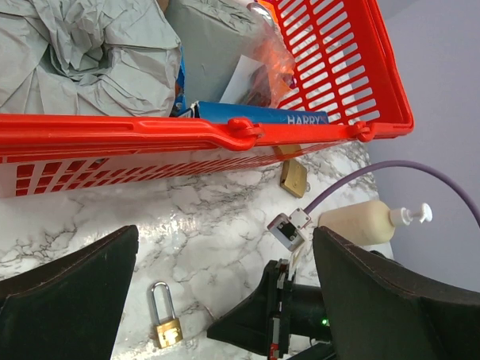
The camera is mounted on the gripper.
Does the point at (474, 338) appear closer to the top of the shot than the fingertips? No
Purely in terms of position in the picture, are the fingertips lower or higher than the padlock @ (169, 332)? Higher
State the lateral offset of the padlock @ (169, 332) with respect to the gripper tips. 74 millimeters left
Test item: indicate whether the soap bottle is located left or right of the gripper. Right
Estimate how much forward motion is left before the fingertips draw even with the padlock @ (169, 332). Roughly 26 millimeters
